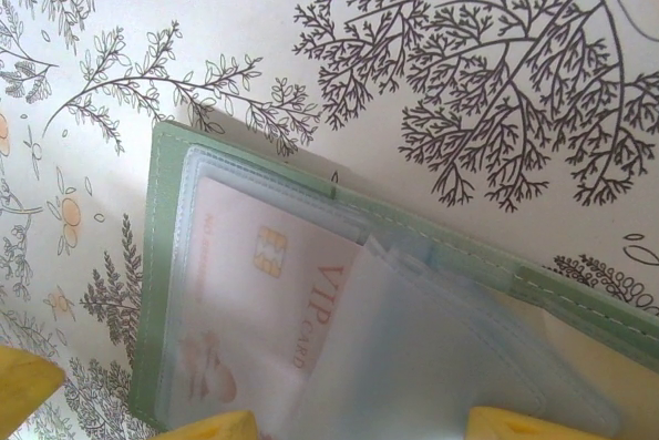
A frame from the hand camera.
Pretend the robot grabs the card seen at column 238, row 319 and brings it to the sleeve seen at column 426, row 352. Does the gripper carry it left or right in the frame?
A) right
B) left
A
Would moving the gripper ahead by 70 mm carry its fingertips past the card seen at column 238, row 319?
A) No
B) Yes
B
